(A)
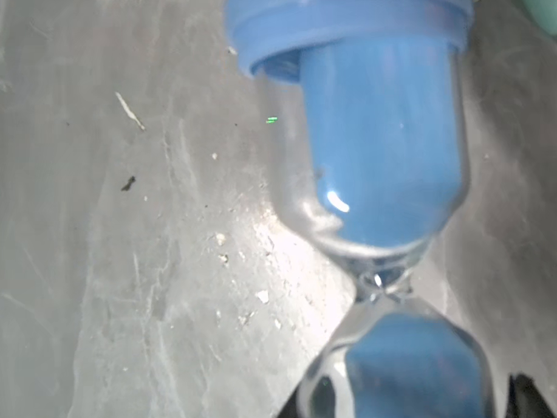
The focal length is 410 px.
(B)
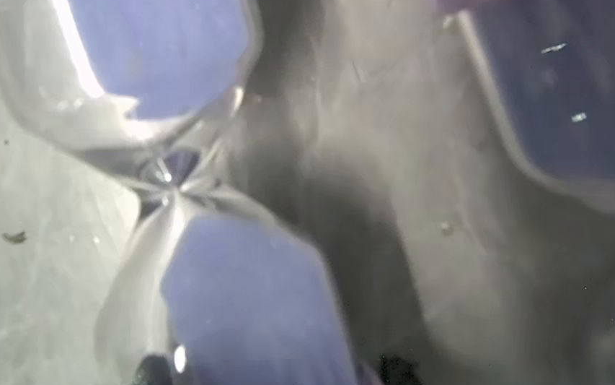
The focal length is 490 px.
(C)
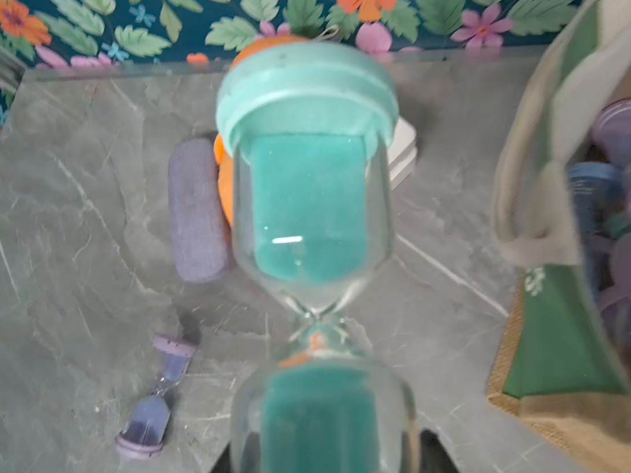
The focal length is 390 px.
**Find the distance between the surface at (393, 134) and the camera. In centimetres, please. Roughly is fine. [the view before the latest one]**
9

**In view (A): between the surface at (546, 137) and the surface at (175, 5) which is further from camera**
surface at (175, 5)

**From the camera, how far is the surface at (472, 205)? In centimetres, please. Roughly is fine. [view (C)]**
38

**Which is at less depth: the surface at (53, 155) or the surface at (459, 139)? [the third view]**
surface at (459, 139)

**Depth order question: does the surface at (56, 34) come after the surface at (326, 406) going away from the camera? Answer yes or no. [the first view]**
Yes.

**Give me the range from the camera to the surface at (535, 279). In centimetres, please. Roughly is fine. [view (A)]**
13

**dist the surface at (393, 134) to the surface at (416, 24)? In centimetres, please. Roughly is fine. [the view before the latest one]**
2

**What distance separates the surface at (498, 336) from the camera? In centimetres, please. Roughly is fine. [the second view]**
10

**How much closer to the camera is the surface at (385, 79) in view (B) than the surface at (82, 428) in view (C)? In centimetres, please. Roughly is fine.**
32

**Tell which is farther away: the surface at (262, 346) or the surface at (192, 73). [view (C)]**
surface at (192, 73)

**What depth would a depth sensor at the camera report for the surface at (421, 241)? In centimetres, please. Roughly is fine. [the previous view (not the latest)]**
10

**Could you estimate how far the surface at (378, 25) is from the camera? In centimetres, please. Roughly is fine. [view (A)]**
6

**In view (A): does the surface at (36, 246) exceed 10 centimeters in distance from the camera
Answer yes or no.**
Yes.

